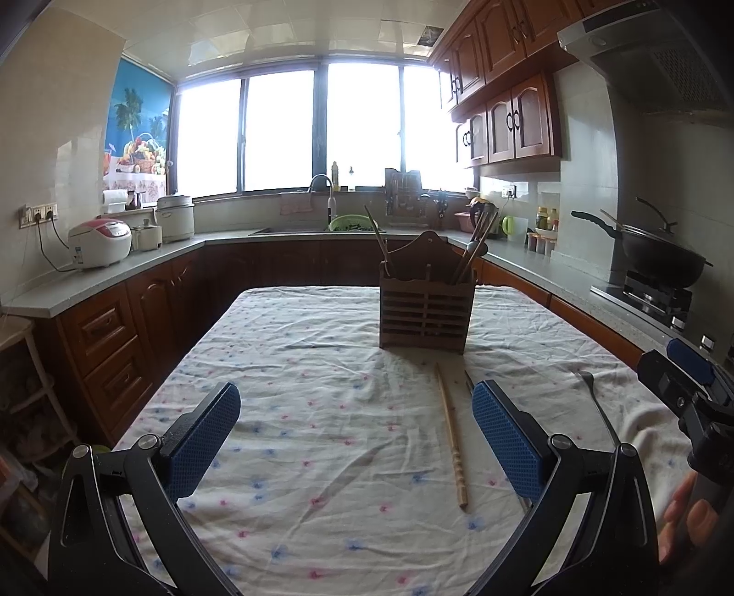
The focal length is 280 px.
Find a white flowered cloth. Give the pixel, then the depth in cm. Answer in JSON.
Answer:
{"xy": [298, 389], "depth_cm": 34.8}

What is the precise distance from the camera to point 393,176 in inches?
71.91

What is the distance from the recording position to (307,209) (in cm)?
198.4

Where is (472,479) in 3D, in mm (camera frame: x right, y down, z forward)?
(111, 167, 209)

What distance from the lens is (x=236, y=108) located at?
1.865m

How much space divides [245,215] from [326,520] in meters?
2.167

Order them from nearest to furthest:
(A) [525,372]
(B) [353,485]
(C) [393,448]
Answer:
(B) [353,485] → (C) [393,448] → (A) [525,372]

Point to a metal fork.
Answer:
(596, 403)

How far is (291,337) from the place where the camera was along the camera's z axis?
48.4 centimetres

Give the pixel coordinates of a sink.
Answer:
(321, 224)

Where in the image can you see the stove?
[656, 303]

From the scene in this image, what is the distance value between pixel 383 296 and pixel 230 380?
0.258m

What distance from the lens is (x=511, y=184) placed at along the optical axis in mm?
1630

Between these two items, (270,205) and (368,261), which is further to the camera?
(270,205)

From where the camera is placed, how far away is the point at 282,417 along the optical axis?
0.298 meters

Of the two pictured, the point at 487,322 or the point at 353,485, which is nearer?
the point at 353,485

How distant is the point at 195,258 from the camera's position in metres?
1.422

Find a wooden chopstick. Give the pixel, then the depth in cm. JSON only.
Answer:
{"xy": [452, 435], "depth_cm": 26.3}

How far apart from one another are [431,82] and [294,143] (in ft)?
4.330

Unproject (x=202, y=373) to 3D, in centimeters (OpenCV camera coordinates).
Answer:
(-22.2, 10.7, 36.6)

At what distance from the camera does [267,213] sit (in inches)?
78.74

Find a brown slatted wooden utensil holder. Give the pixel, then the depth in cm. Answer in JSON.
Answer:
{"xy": [424, 311], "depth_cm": 42.8}

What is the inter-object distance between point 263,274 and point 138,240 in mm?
771
